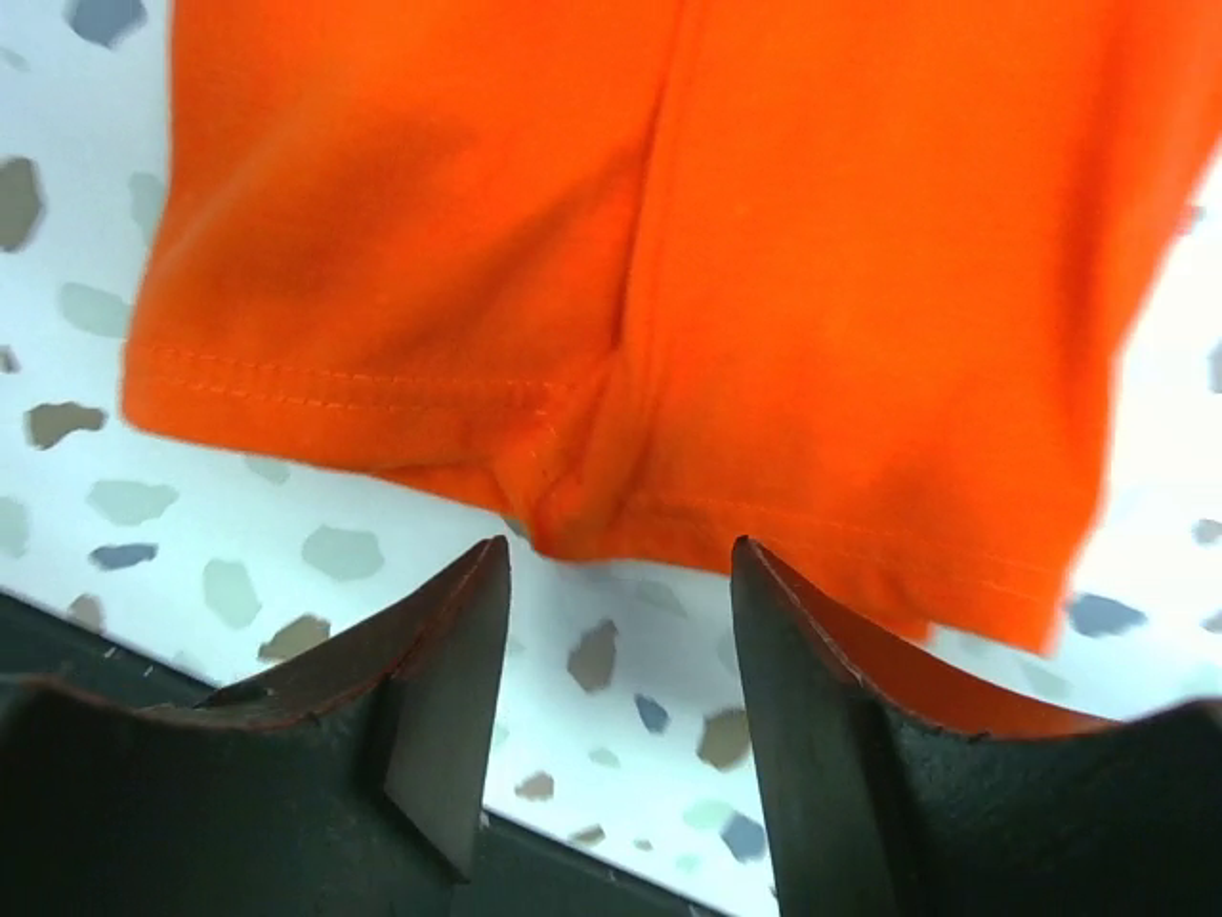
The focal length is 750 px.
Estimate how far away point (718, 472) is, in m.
0.163
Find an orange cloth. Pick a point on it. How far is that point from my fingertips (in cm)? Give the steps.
Where the fingertips would meet: pixel (619, 560), depth ≈ 14.9 cm
Orange cloth: pixel (646, 277), depth ≈ 14.6 cm
Ahead = object depth - fingertip depth = 14.6 - 14.9 = -0.3 cm
Right of the fingertips ≈ 0.5 cm
Down from the fingertips ≈ -5.5 cm
Distance = √(ahead² + right² + down²) = √((-0.3)² + 0.5² + (-5.5)²) = 5.5 cm
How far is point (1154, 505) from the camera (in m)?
0.172
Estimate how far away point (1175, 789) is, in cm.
3.5
